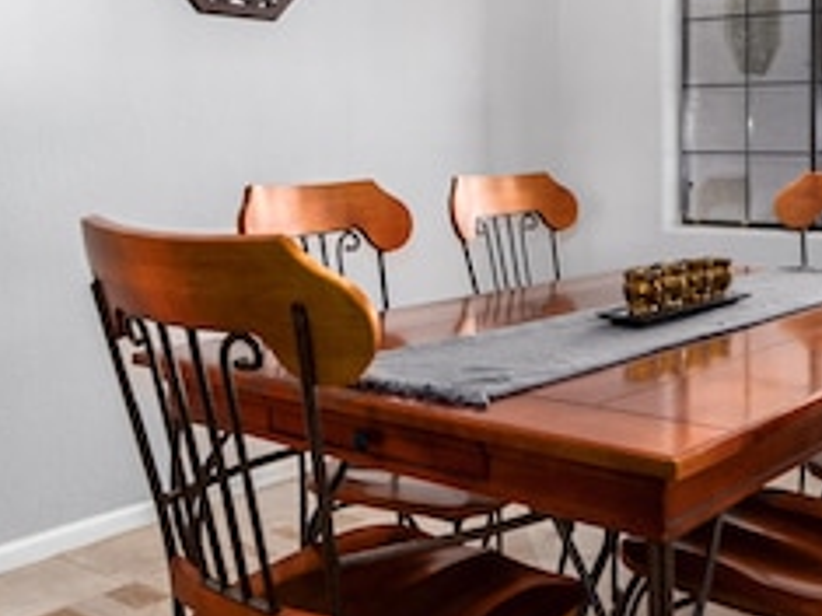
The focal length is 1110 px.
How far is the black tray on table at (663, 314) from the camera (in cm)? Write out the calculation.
Edge pixels: (597, 318), (745, 296)
Physical size ~ 28.3 cm
Size in the image = sqrt((745 - 597)**2 + (318 - 296)**2) = 150 px
Depth = focal length * physical size / size in the image = 1110 * 28.3 / 150 = 209.4 cm
